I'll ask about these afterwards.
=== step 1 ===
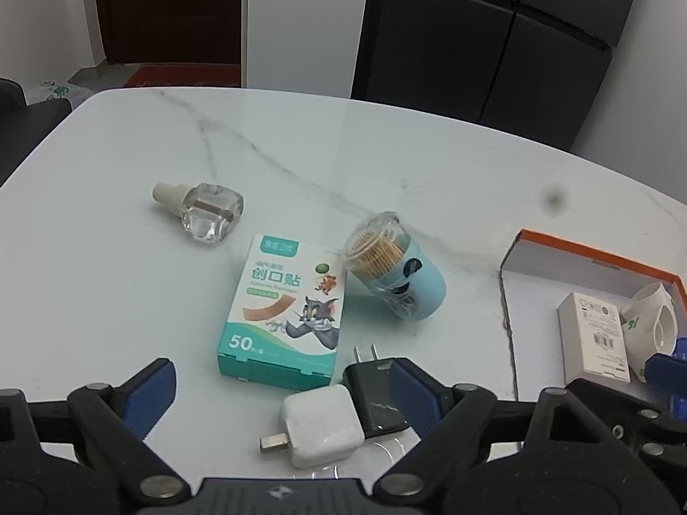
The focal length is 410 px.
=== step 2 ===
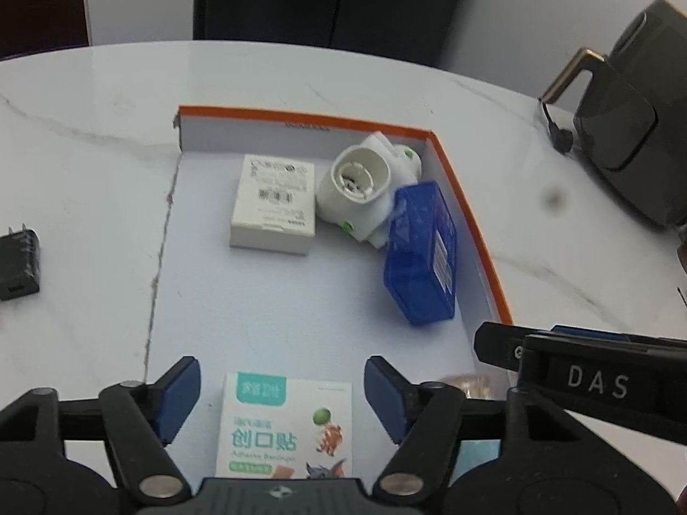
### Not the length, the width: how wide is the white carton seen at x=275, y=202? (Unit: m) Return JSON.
{"value_m": 0.056}

